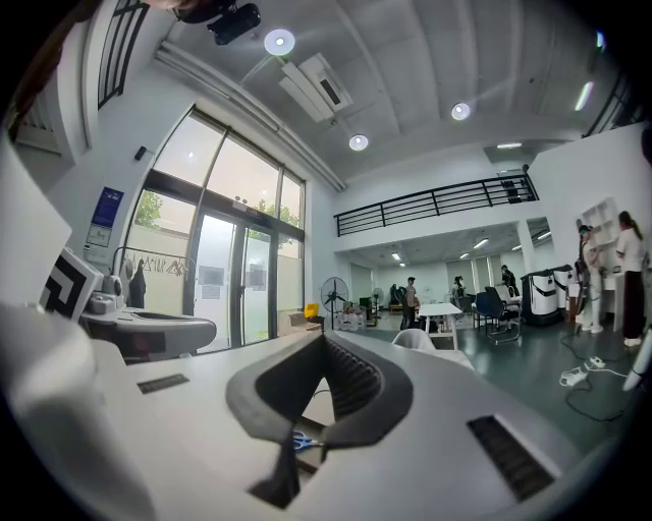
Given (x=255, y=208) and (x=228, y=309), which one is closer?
(x=228, y=309)

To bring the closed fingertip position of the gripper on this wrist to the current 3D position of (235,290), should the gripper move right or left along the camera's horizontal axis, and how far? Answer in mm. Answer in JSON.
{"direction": "left", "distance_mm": 1541}

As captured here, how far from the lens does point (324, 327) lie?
145.20 inches

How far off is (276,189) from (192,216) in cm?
207.1

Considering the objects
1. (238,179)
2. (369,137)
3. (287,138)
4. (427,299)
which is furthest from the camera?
(427,299)

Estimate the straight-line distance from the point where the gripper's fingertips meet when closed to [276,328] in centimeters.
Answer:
324.5

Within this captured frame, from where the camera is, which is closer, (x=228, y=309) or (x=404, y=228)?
(x=228, y=309)

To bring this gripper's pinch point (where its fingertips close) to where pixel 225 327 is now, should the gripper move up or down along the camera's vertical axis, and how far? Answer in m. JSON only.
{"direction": "down", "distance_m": 1.094}

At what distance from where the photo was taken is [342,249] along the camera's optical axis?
451.1 cm

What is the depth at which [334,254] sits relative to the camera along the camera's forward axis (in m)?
4.756

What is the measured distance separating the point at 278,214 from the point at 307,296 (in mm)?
2090

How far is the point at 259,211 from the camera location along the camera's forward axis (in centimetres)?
291.0

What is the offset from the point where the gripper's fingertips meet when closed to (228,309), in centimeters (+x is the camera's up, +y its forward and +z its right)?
(-82.1, 210.0, -161.3)

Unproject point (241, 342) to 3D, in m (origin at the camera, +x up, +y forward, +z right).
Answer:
(-1.477, 2.248, -1.465)

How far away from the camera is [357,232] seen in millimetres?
4340

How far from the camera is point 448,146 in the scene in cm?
314.6

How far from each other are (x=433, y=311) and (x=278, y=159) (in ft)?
15.186

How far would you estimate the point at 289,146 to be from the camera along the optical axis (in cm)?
337.7

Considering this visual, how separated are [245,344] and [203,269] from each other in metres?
1.464

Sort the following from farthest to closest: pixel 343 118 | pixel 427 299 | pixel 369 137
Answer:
1. pixel 427 299
2. pixel 369 137
3. pixel 343 118

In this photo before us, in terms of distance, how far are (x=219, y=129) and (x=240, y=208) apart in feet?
6.166

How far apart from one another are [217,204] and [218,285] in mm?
1361

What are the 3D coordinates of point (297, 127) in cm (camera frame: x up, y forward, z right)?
(380.4, 366.9, -84.7)

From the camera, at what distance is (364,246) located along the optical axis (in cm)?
415.9

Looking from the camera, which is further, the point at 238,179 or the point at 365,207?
the point at 365,207

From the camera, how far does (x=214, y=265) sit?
2121 mm

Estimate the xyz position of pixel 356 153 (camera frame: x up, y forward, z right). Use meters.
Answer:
(3.613, 4.675, 1.012)
